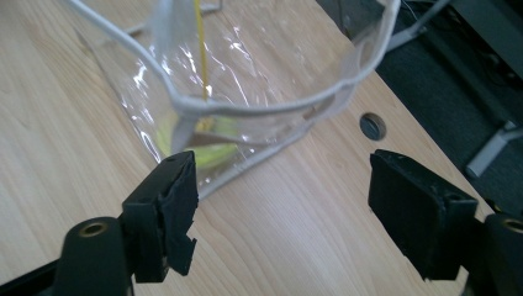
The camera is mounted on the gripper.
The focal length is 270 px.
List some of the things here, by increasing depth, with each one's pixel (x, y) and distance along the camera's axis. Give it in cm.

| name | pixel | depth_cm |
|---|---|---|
| yellow-green round object | [211, 156] | 33.2 |
| yellow stick | [197, 11] | 39.5 |
| white frame clear container | [268, 70] | 40.2 |

